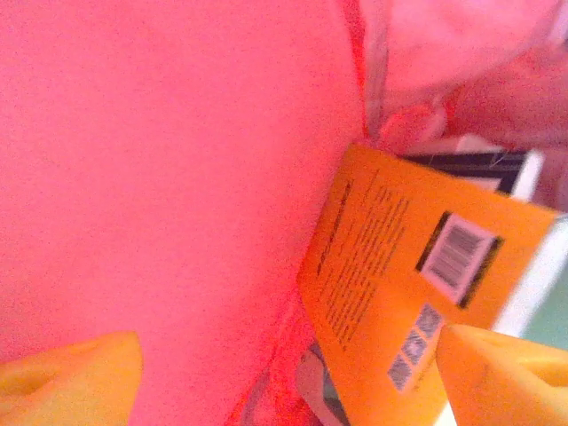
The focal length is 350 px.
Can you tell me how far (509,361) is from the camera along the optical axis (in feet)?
0.219

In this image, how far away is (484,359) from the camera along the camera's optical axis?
70 millimetres

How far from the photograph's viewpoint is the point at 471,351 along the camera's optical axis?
0.074m

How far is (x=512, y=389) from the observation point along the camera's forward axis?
0.062 m

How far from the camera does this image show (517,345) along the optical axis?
0.238 ft

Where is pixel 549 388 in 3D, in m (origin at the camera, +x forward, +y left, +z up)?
(0.060, -0.046, -0.031)

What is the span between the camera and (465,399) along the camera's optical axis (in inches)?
3.10

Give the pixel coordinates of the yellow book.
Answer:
[399, 266]

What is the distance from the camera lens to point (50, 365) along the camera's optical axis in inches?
2.80

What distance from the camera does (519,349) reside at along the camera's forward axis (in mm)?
71
